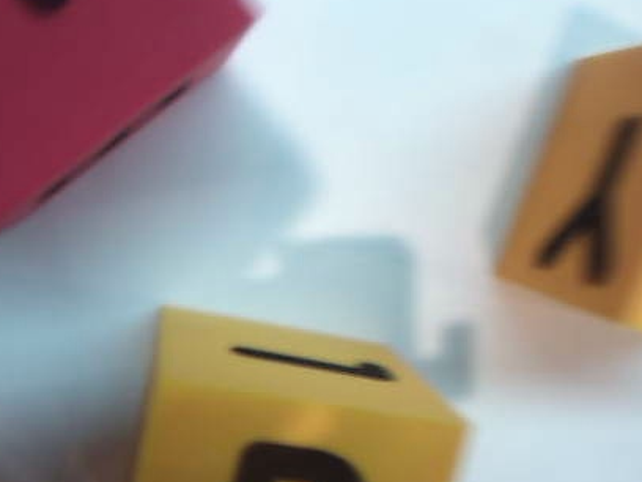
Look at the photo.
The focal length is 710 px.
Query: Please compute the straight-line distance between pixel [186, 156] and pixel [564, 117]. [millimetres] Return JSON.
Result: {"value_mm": 80}
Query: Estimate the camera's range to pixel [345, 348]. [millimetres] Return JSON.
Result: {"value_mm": 144}
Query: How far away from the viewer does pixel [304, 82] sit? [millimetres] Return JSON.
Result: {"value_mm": 147}
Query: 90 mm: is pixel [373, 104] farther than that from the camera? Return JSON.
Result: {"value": true}
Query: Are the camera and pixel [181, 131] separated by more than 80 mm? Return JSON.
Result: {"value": true}
